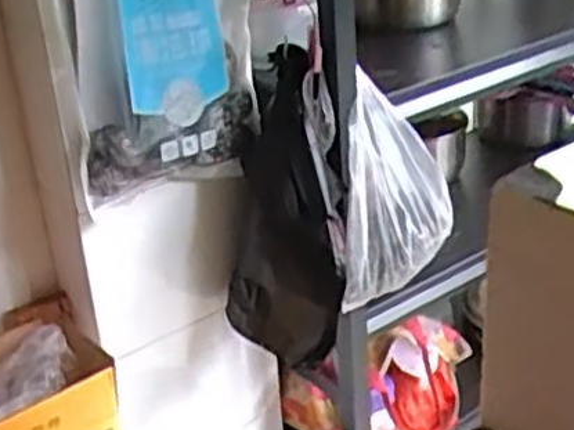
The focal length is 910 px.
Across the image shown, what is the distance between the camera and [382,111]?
1.293m

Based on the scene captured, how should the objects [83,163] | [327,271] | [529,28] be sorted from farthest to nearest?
1. [529,28]
2. [327,271]
3. [83,163]

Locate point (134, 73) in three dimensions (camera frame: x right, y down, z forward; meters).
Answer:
(-0.204, -0.189, 1.221)

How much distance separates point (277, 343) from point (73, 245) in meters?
0.331

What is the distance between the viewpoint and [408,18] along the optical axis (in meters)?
1.574

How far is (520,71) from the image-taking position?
4.932 feet

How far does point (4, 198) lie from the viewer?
4.137 feet

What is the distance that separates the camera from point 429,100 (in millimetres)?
1362

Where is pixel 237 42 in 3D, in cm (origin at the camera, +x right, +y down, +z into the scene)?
(-6.9, -24.1, 126.8)

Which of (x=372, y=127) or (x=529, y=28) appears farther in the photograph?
(x=529, y=28)

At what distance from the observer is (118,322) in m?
1.353

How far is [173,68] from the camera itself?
1274mm

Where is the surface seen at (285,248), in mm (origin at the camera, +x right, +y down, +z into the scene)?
(-2, 48, 1317)

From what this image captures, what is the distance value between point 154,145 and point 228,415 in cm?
59.3

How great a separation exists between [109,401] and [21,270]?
24.4 cm

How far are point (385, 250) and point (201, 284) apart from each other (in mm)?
293

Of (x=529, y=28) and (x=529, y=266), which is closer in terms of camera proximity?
(x=529, y=266)

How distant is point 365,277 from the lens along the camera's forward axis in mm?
1290

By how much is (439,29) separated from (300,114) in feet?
1.548

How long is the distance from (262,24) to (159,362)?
1.823ft

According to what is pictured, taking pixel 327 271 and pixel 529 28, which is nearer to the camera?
pixel 327 271

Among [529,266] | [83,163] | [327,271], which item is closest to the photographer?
[529,266]

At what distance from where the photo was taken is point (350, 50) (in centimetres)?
127.8
